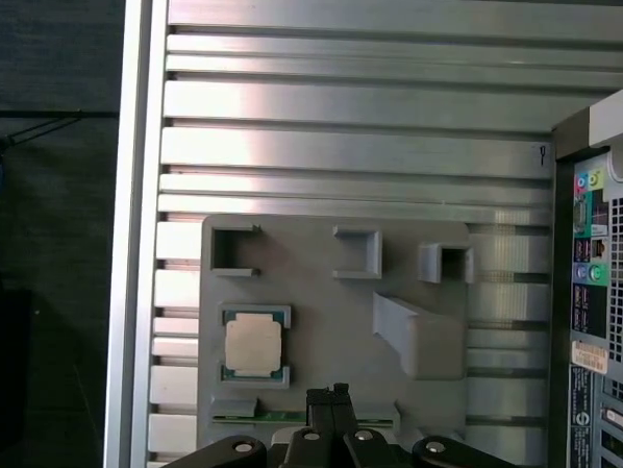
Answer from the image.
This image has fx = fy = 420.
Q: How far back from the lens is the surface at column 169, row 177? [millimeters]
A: The camera is 347 millimeters from the surface at column 169, row 177.
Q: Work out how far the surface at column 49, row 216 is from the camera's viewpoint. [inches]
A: It's about 47.6 inches away.
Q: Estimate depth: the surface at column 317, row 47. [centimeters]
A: It's about 35.3 centimeters away.
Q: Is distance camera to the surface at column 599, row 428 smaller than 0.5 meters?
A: Yes.
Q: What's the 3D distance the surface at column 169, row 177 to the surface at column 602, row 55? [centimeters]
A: Approximately 37.9 centimeters.
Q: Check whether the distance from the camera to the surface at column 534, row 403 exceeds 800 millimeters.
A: No.
